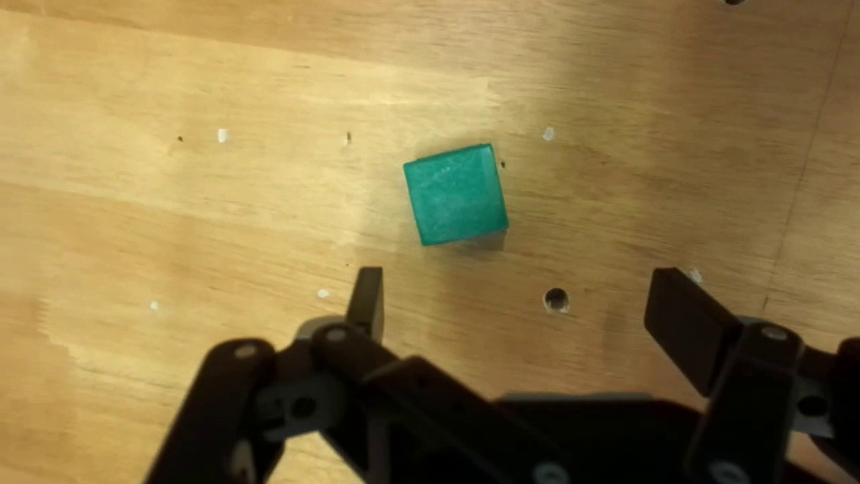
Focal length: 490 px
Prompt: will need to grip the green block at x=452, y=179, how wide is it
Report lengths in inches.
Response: Looks like 1.3 in.

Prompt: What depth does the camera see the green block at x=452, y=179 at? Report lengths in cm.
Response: Roughly 18.2 cm from the viewpoint.

